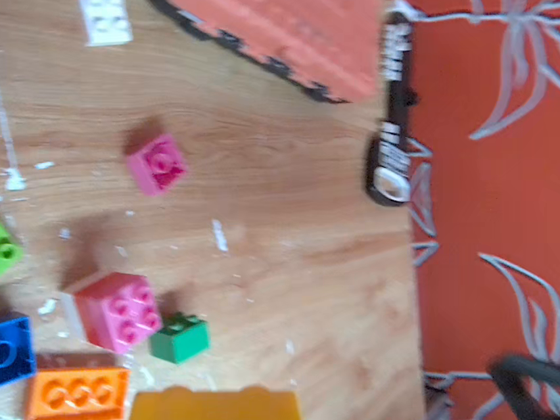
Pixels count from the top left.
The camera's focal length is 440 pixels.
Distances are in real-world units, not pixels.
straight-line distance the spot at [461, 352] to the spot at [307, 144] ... 43.9 centimetres
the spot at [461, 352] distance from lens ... 73.1 centimetres
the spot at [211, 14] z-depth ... 32.7 centimetres
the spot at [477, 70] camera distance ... 68.7 centimetres
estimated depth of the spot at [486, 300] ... 70.2 centimetres
